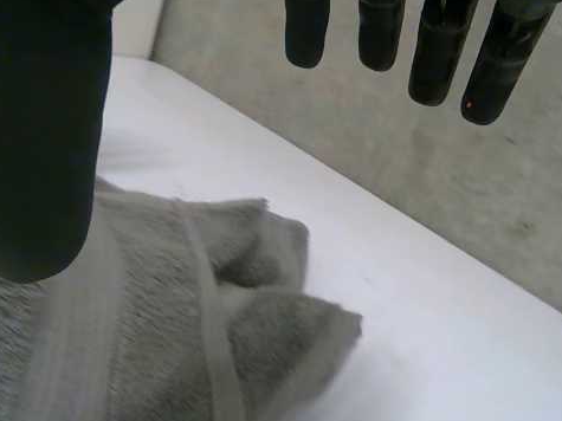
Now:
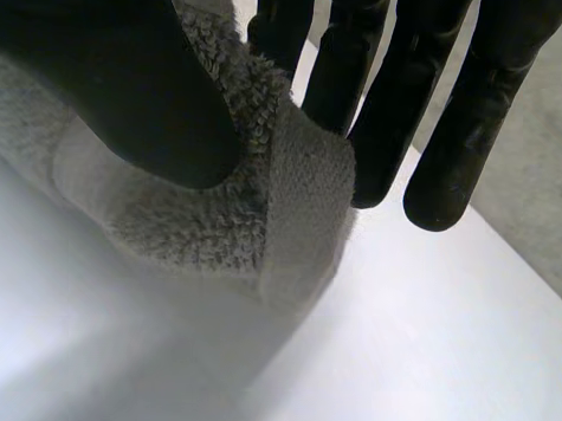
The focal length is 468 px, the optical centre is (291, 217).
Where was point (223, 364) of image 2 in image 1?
out of view
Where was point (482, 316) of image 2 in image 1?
out of view
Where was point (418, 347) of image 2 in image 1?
out of view
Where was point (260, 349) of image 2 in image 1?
out of view
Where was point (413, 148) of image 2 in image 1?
[500, 277]
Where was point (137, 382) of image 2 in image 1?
out of view
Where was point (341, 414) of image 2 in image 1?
out of view
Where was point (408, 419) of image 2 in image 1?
out of view
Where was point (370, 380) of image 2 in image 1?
out of view
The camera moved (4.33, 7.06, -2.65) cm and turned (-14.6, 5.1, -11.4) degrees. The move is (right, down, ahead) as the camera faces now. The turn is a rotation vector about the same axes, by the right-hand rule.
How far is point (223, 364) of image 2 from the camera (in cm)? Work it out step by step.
In image 1: out of view, so can't triangulate
Depth by eye ~ 26.3 cm
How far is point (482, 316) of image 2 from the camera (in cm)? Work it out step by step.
In image 1: out of view, so can't triangulate
Depth by eye ~ 48.1 cm
